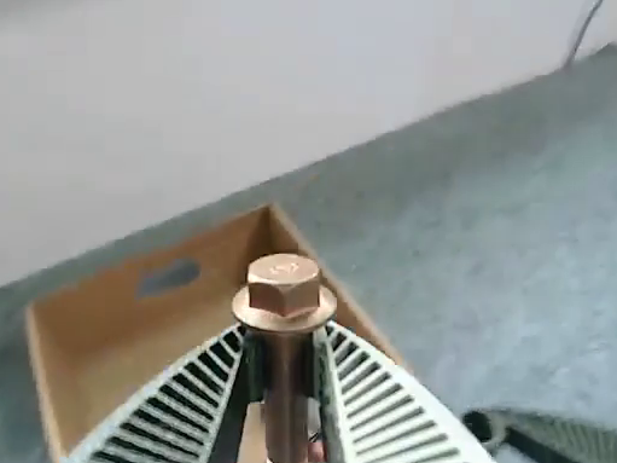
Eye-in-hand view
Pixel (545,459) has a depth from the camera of 0.19 m.
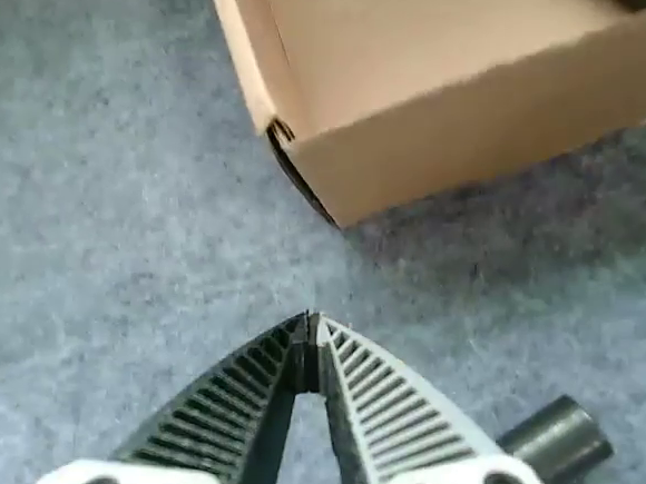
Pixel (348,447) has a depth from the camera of 0.09 m.
